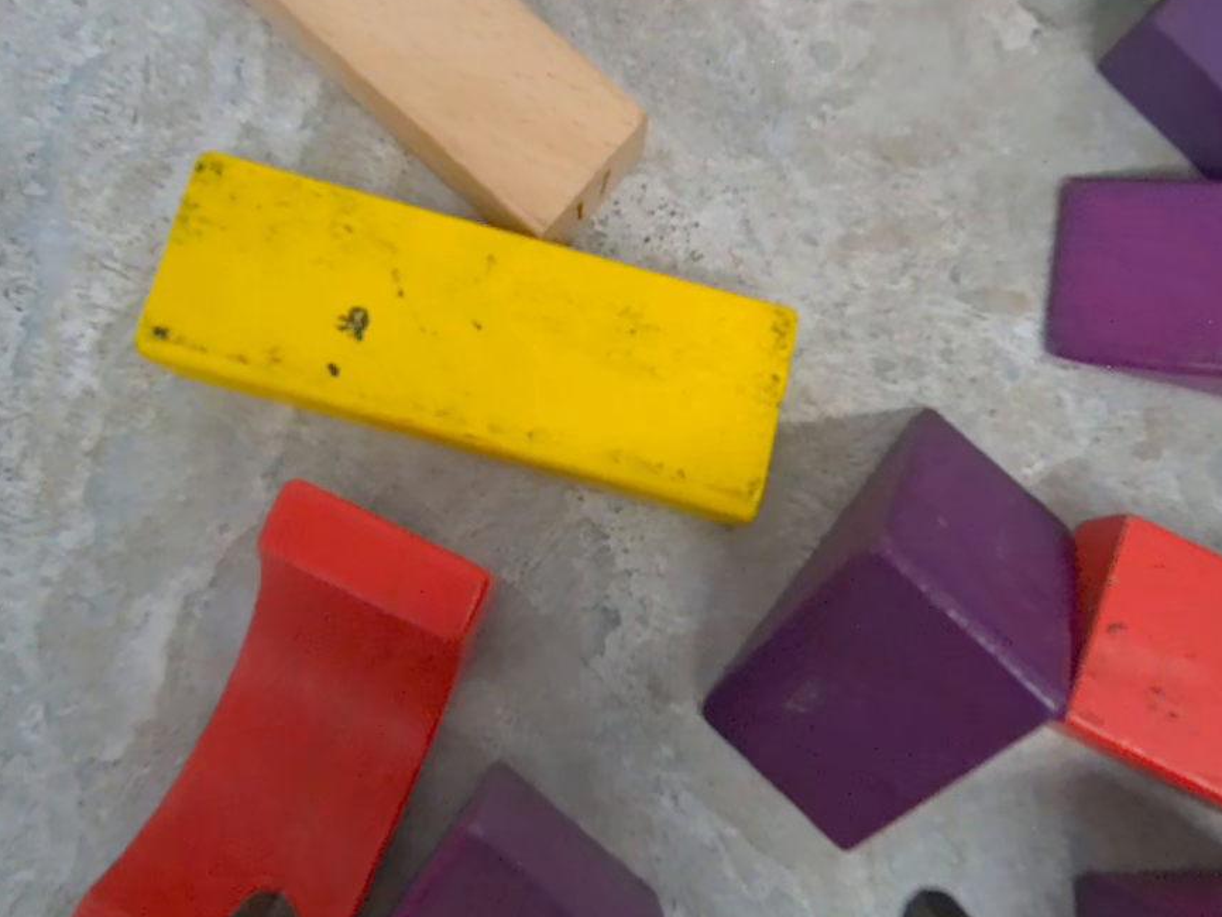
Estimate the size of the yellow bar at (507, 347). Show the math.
Actual size ≈ 8.8 cm
Edges: (165, 255), (777, 420)
Size in the image = √((777 - 165)² + (420 - 255)²) = 634 px
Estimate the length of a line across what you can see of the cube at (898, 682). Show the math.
Actual size ≈ 5.5 cm
Edges: (802, 813), (1036, 498)
Size in the image = √((1036 - 802)² + (813 - 498)²) = 392 px
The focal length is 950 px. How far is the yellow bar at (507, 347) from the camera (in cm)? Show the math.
Depth = focal length · actual size / size in the image = 950 · 8.8 / 634 = 13.2 cm
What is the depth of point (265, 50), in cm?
15.6
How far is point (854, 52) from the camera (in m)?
0.159
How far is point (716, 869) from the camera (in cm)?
13.5
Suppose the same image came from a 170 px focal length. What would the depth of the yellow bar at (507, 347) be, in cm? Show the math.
Depth = focal length · actual size / size in the image = 170 · 8.8 / 634 = 2.4 cm
